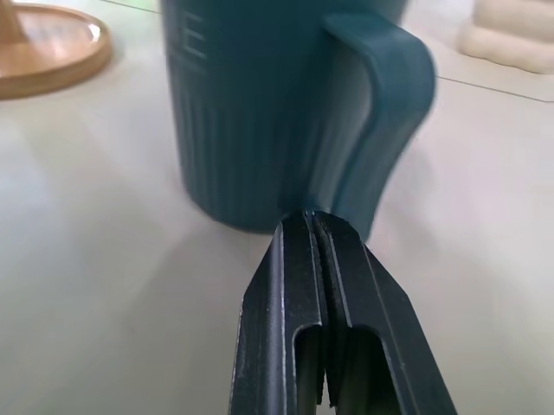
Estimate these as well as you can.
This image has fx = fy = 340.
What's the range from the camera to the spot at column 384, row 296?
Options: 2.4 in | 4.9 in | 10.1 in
2.4 in
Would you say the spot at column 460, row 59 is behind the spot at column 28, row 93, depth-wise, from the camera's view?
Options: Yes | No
Yes
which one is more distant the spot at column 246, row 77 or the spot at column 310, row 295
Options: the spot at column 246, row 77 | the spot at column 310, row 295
the spot at column 246, row 77
